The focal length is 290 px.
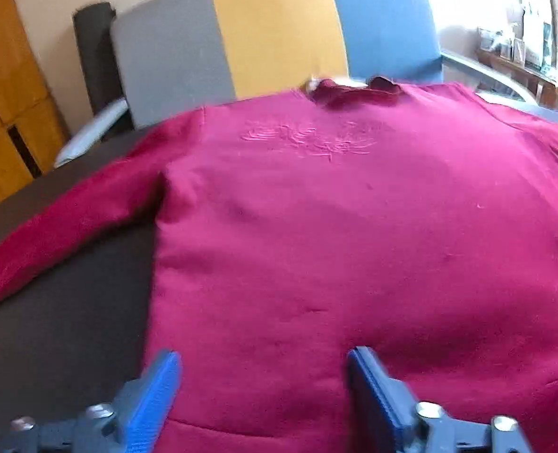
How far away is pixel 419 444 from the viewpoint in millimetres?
55

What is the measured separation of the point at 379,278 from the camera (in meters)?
0.15

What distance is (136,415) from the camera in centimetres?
6.4

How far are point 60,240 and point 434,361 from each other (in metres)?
0.29

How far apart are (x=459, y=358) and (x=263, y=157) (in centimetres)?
21.2

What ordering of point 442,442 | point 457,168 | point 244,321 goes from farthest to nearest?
point 457,168 > point 244,321 > point 442,442

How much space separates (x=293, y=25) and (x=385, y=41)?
13.52 inches

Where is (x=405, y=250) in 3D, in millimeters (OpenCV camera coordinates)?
(76, 12, 163)

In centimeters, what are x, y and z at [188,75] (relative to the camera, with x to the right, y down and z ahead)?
(-28.2, -50.7, 83.1)

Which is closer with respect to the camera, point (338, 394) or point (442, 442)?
point (442, 442)

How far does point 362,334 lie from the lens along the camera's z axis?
12.2 cm

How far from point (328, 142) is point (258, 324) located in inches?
7.73

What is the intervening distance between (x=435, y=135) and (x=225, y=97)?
0.75 m

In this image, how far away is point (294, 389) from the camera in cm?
10.7

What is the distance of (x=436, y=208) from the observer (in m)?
0.20

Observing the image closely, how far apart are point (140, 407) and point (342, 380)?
80 mm

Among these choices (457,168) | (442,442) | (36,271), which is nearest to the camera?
(442,442)

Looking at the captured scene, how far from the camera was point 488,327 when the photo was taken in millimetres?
118

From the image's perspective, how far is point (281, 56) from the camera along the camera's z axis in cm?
80.1

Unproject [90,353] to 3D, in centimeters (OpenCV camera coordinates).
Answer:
(-12.2, 7.7, 14.5)

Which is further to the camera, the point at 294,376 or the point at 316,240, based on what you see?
the point at 316,240

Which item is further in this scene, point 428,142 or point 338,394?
point 428,142

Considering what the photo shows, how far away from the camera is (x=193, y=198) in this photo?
209 millimetres
